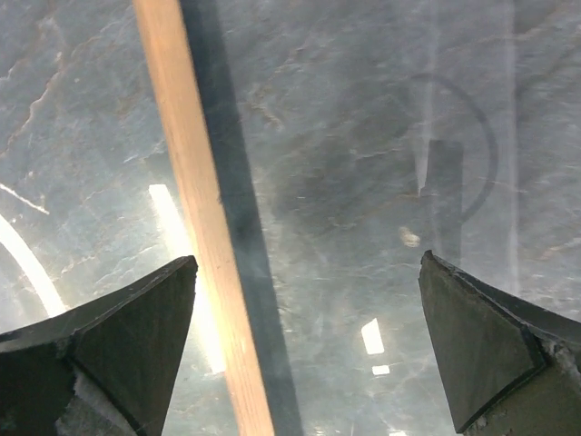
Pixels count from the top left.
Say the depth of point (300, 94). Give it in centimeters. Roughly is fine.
17 centimeters
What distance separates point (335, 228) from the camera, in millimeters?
180 millimeters
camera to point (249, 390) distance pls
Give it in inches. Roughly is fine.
9 inches
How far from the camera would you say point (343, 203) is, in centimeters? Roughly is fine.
18 centimeters
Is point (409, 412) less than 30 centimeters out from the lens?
yep
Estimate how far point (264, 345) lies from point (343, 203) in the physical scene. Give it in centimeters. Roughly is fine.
9 centimeters
